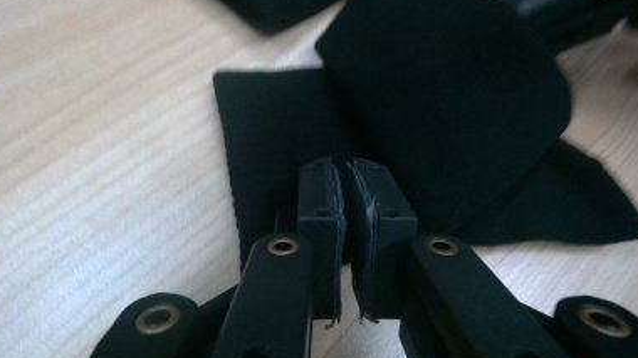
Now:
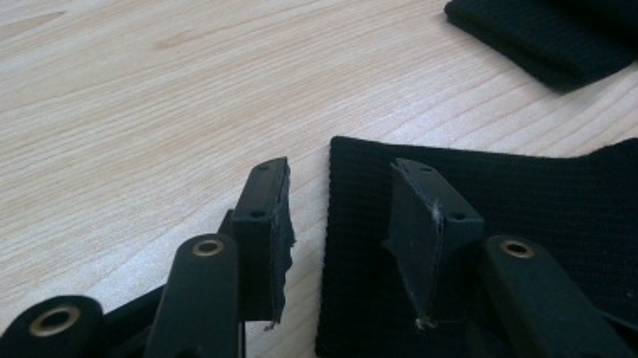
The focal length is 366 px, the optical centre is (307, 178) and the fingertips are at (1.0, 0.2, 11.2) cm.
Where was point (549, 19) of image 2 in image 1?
out of view
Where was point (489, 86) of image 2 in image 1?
[197, 36]
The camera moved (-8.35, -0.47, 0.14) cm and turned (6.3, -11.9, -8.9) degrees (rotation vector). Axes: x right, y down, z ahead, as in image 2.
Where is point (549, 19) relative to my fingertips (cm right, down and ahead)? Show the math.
Match in image 1: out of view, so can't triangulate
Depth ≈ 17.0 cm
Right of the camera ≈ 11.4 cm
Down from the camera ≈ -7.5 cm
Offset = (right, down, depth) - fingertips = (11.4, -7.5, 17.0) - (1.0, 0.2, 11.2) = (10.4, -7.7, 5.8) cm
If I closed now, would that point be between the fingertips? no
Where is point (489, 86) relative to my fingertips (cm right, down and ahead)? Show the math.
Match in image 1: (197, 36)
Lens distortion: small
With the camera's turn undone = (197, 36) rotated by (-6.3, 11.9, 8.9) degrees = (297, 76)
Parallax in x = 297 - 489 = -192 px
Pixels from centre = 297 - 307 = -10 px
Depth = (focal length × move right - pixels from centre × move ahead) / parallax = (366 × (-8.35) - (-10) × 0.14) / (-192) = (-3056.1 - (-1.4)) / (-192) = -3054.7 / (-192) = 15.9 cm
Right of the camera = (x - centre x) × depth / focal length = (489 - 307) × 15.9 / 366 = 7.9 cm
Down from the camera = (y - centre y) × depth / focal length = (86 - 178) × 15.9 / 366 = -4.0 cm
Offset = (right, down, depth) - fingertips = (7.9, -4.0, 15.9) - (1.0, 0.2, 11.2) = (6.9, -4.2, 4.7) cm
If I closed now, would that point be between the fingertips? no
